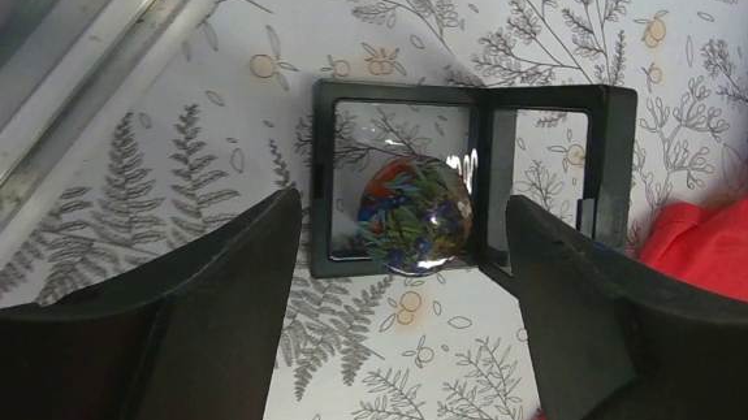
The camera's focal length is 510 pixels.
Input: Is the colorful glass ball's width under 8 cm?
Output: Yes
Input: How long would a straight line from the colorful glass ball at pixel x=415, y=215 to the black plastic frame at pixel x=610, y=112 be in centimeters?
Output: ~7.8 cm
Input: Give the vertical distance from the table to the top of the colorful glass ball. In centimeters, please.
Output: ~1.9 cm
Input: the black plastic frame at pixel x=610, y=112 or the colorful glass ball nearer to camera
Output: The black plastic frame
